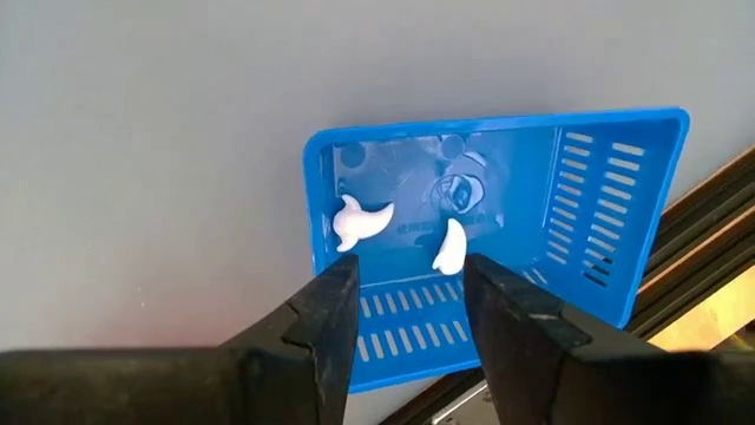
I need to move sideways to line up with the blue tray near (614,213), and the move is 10.5 cm to the right.
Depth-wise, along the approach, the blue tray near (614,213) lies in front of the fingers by 7.6 cm.
